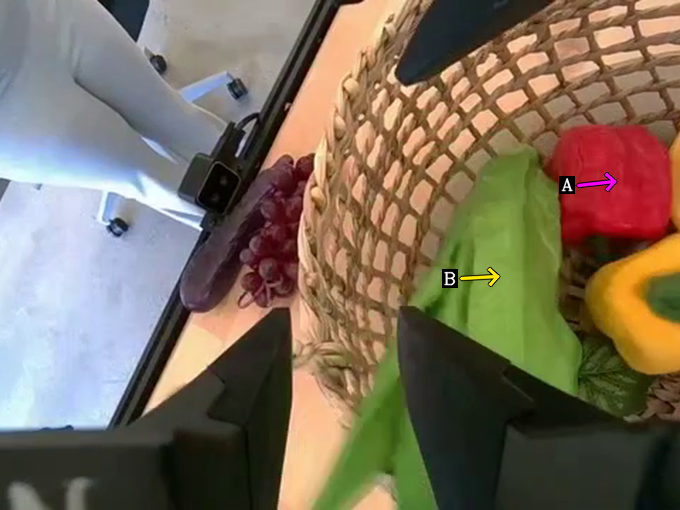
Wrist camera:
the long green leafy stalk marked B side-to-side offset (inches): 3.0 right
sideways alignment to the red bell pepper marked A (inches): 6.7 right
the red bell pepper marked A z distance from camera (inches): 10.4
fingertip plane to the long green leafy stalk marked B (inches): 3.7
